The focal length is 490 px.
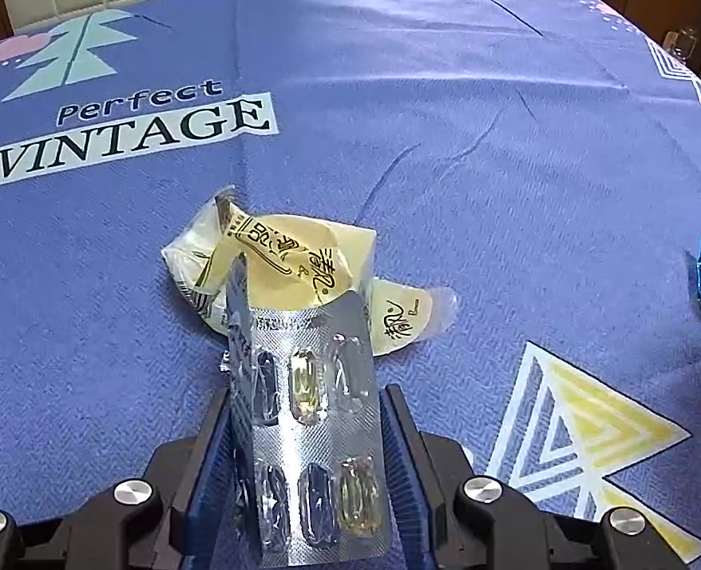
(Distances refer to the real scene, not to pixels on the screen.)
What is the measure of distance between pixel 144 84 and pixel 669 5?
6.066 ft

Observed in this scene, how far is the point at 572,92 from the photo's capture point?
0.927ft

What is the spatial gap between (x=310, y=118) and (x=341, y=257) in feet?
0.372

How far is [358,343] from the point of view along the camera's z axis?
13.4cm

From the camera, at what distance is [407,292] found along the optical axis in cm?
18.1

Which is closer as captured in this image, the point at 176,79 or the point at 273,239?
the point at 273,239

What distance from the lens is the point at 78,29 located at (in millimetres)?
322

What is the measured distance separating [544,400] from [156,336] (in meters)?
0.141

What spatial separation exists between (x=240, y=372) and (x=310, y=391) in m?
0.019

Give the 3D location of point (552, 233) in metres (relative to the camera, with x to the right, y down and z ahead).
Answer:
(0.091, -0.022, 0.207)

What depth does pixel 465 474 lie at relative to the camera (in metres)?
0.086

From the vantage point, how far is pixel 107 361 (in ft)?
0.523

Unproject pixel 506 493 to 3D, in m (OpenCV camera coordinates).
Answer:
(0.028, 0.036, 0.077)

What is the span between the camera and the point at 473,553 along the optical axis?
6.8 cm

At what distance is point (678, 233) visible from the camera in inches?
8.45

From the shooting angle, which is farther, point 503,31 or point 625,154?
point 503,31

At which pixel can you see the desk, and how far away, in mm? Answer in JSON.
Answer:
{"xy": [388, 92], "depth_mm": 263}

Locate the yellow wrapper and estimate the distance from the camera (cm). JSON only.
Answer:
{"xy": [284, 260], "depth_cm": 16.1}

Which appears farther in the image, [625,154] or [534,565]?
[625,154]
